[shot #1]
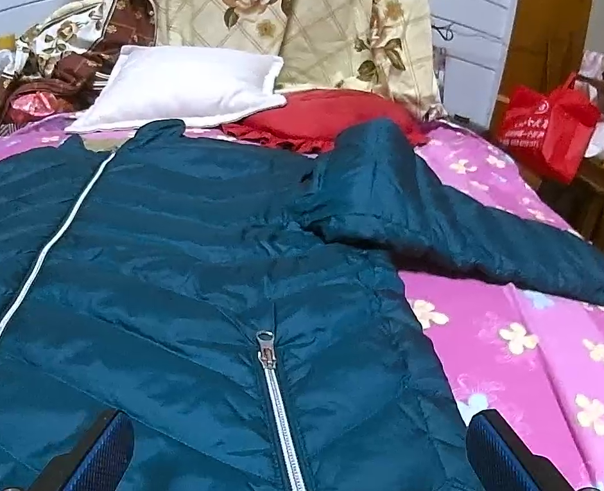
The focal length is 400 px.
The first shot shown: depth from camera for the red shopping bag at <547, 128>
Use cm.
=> 97.9 cm.
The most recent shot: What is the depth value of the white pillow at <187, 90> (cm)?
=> 73.4 cm.
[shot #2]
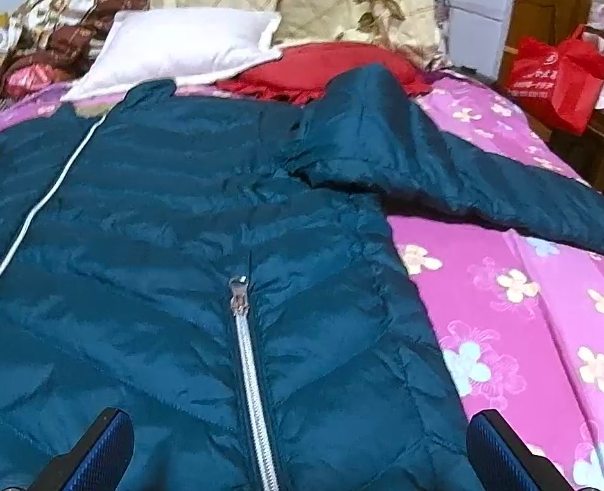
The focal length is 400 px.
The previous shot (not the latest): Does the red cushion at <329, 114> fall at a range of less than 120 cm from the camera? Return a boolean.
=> True
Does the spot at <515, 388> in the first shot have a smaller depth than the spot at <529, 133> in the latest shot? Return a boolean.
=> True
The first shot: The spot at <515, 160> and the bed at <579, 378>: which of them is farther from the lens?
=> The spot at <515, 160>.
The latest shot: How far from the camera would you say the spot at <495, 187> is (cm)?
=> 37.6 cm.
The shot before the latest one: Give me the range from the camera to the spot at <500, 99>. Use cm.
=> 122.1 cm.
